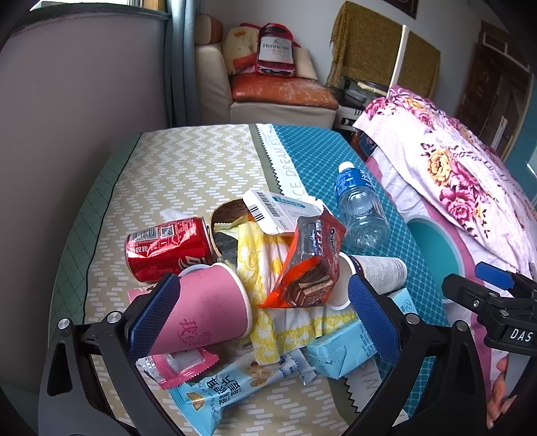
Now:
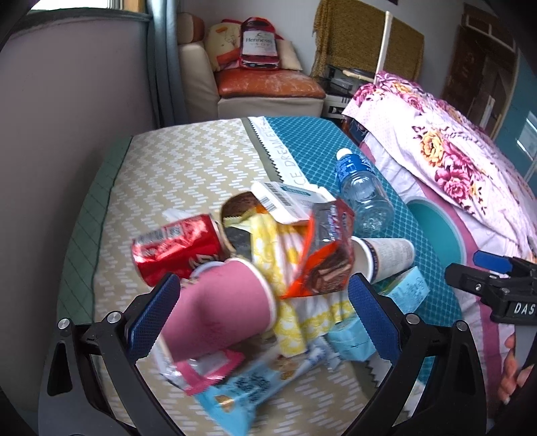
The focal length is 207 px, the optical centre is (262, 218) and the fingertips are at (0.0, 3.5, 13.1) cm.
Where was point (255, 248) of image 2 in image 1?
[240, 255]
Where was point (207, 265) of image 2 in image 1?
[194, 267]
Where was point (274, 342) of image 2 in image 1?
[250, 348]
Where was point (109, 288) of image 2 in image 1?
[103, 279]
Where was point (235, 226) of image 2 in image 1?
[224, 232]
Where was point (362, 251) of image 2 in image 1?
[348, 268]
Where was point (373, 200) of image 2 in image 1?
[368, 217]
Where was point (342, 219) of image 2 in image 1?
[329, 234]
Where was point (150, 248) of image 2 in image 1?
[142, 245]
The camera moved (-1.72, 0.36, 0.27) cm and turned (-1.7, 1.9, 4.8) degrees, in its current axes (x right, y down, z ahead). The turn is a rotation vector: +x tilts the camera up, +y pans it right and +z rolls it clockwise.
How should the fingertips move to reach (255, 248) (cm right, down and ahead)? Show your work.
Same point in image 1: (240, 255)
Lens distortion: small
Without the rotation = (240, 255) rotated by (1.7, -1.9, -4.8) degrees = (236, 251)
Disparity in x = 236 - 255 = -19 px
Pixels from centre = 236 - 262 = -26 px
Depth = (focal length · move right - pixels from centre · move ahead) / disparity = (207 · (-1.72) - (-26) · 0.27) / (-19) = (-356.04 - (-7.02)) / (-19) = -349.02 / (-19) = 18.4 cm
Right of the camera = (x - centre x) · depth / focal length = (255 - 262) · 18.4 / 207 = -0.6 cm
Down from the camera = (y - centre y) · depth / focal length = (248 - 218) · 18.4 / 207 = 2.7 cm
Offset = (right, down, depth) - fingertips = (-0.6, 2.7, 18.4) - (0.0, 3.5, 13.1) = (-0.6, -0.8, 5.3) cm
Between the fingers? no
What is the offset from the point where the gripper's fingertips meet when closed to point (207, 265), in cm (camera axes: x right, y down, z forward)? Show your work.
Same point in image 1: (194, 267)
Lens distortion: too large to triangulate
Estimated depth ≈ 18.9 cm
Right of the camera ≈ -5.2 cm
Down from the camera ≈ 4.5 cm
Offset = (right, down, depth) - fingertips = (-5.2, 4.5, 18.9) - (0.0, 3.5, 13.1) = (-5.2, 1.0, 5.8) cm
Between the fingers? no
